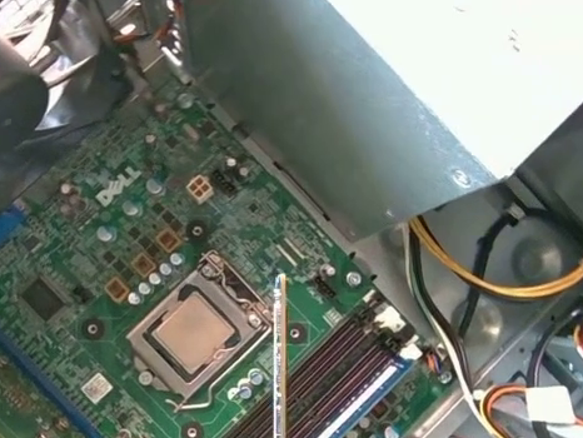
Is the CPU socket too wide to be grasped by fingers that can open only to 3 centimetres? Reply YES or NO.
YES
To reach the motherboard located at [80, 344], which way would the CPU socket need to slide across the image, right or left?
Left
